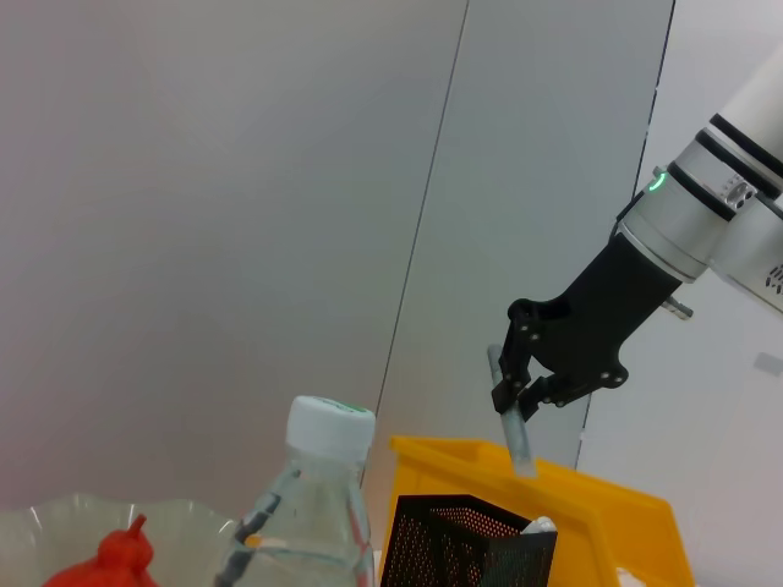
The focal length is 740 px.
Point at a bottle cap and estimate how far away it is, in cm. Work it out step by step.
Location: (330, 428)
Endpoints: (289, 418), (371, 439)
Span in the image = √((371 − 289)² + (439 − 418)²) = 85 px
Real span ≈ 3.0 cm
Depth = focal length × real span ÷ span in the image = 740 × 3.0 ÷ 85 = 26.1 cm
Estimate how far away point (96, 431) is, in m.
0.487
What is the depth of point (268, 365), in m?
0.580
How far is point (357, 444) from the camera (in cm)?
26.3
